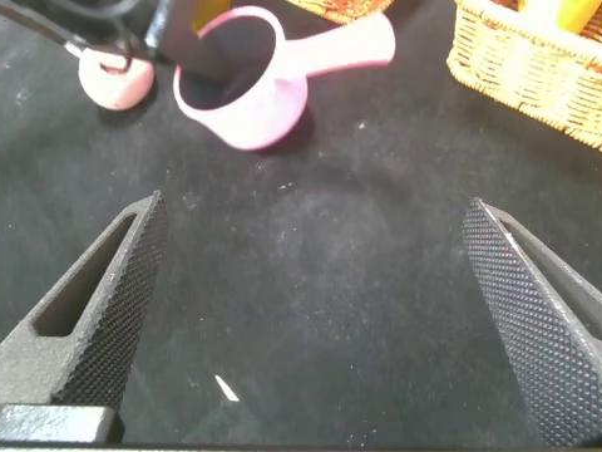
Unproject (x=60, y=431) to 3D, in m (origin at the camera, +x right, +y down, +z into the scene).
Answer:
(-0.040, 0.034, 0.066)

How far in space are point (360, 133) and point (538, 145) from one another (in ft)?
0.391

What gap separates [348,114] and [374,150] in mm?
40

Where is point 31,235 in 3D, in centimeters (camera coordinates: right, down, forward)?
(-25.2, 0.9, 36.8)

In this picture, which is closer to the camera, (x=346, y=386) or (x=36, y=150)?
(x=346, y=386)

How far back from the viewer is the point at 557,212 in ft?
0.829

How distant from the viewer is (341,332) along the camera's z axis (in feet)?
0.853

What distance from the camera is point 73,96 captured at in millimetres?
431

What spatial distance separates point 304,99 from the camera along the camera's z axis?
32.3 cm

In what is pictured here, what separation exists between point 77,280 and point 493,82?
28.7 centimetres

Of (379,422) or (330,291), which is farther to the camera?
(330,291)

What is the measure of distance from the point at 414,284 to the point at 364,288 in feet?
0.103

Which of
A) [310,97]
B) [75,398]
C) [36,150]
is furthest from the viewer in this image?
[36,150]

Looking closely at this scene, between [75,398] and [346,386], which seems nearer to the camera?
[75,398]

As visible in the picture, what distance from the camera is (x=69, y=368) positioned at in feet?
0.249

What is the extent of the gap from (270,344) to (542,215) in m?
0.189

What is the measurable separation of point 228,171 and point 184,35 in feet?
0.380

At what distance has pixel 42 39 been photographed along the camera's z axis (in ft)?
1.615

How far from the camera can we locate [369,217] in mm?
285

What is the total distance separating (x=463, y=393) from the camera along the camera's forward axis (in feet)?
0.751

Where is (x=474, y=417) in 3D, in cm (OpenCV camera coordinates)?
(9.4, 10.4, 22.3)

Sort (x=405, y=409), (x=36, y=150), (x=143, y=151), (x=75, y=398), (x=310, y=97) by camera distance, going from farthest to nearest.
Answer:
(x=36, y=150) > (x=143, y=151) > (x=310, y=97) > (x=405, y=409) > (x=75, y=398)

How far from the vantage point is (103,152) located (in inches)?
15.12
